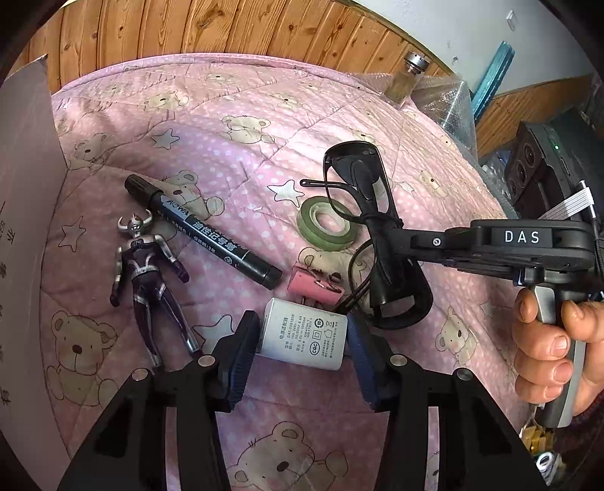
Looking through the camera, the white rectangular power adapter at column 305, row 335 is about 103mm away.
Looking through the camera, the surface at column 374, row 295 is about 142mm away.
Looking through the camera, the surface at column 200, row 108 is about 212mm away.
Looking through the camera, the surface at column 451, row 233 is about 121mm away.
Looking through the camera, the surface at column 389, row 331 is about 151mm away.
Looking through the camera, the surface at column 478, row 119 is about 650mm away.
